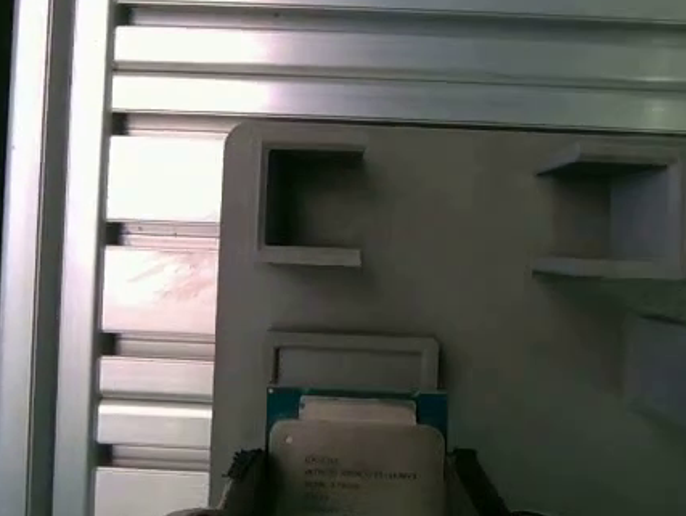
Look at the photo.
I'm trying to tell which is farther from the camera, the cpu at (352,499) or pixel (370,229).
pixel (370,229)
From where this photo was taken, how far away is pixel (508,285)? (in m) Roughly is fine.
0.22 m
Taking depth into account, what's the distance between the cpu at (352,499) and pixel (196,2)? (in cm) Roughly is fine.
17 cm
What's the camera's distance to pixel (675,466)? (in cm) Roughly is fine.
23 cm
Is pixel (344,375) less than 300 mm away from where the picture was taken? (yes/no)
yes
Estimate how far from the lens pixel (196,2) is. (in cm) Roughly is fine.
22 cm
